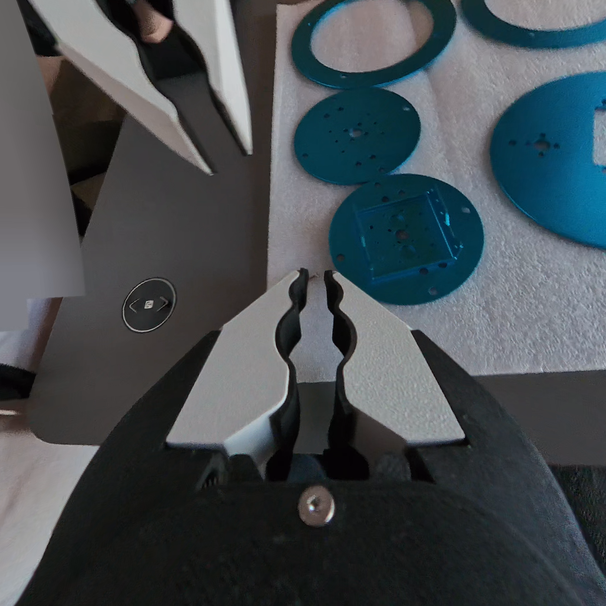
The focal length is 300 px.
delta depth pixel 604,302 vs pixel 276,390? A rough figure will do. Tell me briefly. Taking pixel 276,390 as the reference, pixel 604,302 is farther away by 2 inches.
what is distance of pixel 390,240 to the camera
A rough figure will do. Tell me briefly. Along the camera's viewing axis, pixel 390,240 is 6 inches out.
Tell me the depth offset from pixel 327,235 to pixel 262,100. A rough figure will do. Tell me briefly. The depth of pixel 262,100 exceeds that of pixel 327,235 by 2 inches.
